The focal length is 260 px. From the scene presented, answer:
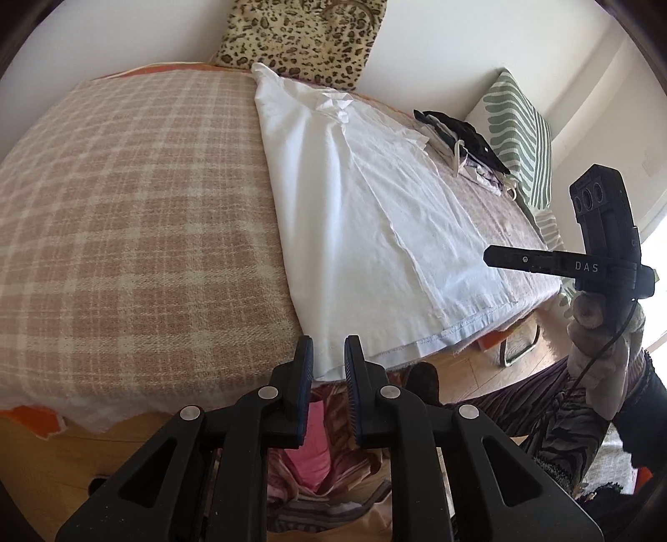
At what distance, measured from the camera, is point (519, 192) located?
64.0 cm

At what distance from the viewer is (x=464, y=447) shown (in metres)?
0.05

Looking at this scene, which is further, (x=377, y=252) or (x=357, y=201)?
(x=357, y=201)

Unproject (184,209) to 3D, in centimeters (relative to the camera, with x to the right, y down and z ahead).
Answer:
(-10.8, -5.1, 16.6)

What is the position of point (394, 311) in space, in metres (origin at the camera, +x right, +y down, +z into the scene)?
(0.049, 0.026, 0.184)

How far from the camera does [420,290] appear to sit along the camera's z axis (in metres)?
0.20

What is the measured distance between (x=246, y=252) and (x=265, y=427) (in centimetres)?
12.6

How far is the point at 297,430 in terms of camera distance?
0.211ft

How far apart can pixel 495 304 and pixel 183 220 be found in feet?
1.06

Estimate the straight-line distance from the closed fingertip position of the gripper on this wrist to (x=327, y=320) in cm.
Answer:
3.0

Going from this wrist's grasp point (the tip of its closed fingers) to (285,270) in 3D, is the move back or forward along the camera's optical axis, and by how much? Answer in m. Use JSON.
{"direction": "forward", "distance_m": 0.040}

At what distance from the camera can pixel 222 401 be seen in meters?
0.12

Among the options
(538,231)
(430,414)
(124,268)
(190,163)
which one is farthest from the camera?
(538,231)

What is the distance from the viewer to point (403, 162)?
348 millimetres

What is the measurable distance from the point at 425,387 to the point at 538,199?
1.01 m

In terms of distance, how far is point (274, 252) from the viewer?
17.8 centimetres

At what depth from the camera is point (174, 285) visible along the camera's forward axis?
0.14 meters

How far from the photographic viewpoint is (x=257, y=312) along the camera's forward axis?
150 mm

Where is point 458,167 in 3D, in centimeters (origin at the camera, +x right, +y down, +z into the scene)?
(26.1, -21.8, 43.3)

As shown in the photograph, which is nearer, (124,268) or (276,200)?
(124,268)

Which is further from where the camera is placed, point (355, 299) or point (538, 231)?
point (538, 231)

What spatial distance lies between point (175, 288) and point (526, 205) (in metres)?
0.91

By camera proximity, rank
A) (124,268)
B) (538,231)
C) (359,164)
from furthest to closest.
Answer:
(538,231) → (359,164) → (124,268)

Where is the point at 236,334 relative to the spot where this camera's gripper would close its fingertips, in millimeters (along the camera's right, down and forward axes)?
(-53, -2, 8)

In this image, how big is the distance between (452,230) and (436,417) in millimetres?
273

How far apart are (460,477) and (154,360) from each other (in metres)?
0.15

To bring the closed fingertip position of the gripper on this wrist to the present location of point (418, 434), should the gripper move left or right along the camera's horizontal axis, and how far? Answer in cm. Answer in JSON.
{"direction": "right", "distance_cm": 2.4}
